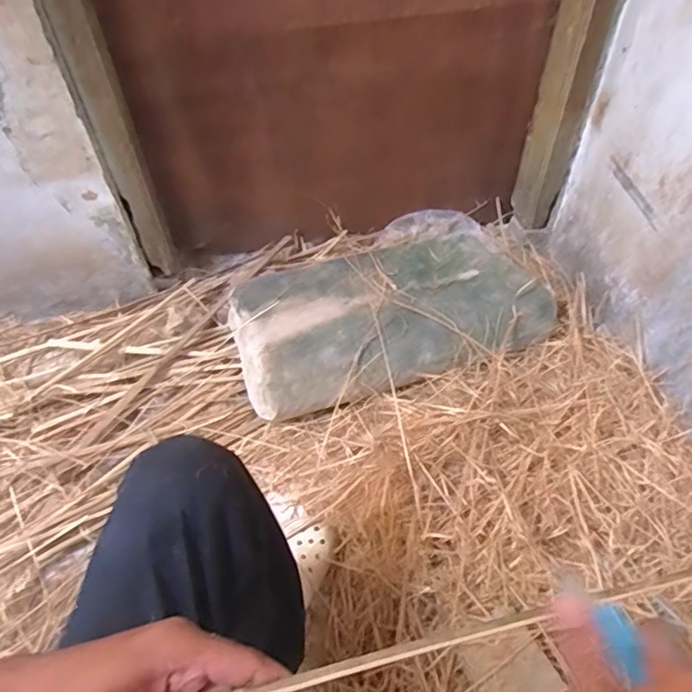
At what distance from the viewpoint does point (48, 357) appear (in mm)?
1172

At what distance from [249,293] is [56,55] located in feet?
1.664

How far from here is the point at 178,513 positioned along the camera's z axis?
18.75 inches

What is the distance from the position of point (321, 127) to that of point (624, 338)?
738 millimetres

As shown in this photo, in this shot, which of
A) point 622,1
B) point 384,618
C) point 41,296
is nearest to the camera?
point 384,618

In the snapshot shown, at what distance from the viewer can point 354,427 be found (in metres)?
1.012

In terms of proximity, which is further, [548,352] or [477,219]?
[477,219]

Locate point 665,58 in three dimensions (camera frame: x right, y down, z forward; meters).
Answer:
(0.502, -0.452, 0.881)

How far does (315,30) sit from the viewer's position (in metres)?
1.017

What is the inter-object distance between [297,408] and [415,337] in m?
0.251

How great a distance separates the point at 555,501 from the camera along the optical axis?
88.3 centimetres

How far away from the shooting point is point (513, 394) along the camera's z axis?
1021 mm

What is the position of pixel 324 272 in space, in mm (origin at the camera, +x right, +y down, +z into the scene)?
(-45, -154, 1178)

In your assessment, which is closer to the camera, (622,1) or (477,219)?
(622,1)

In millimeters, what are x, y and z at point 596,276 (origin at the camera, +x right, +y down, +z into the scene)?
(516, -142, 1154)

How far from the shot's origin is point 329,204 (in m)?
1.306

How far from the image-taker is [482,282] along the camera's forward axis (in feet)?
3.710

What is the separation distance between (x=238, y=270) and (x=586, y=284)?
30.07 inches

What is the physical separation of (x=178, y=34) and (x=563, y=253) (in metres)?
0.911

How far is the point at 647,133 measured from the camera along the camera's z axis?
0.946 metres

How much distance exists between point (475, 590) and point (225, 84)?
38.71 inches

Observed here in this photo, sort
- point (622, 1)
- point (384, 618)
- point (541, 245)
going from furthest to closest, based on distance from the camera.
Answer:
point (541, 245), point (622, 1), point (384, 618)

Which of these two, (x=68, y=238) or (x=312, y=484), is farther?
(x=68, y=238)
